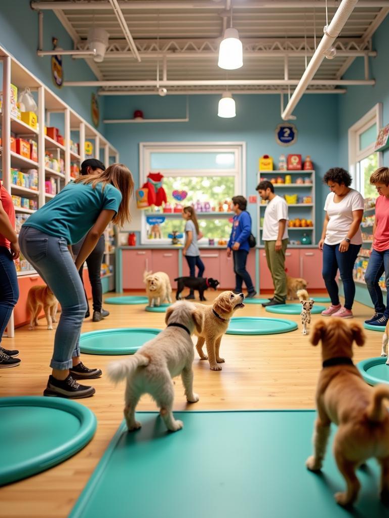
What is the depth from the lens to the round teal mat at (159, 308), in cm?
574.2
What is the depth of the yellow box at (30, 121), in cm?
456.6
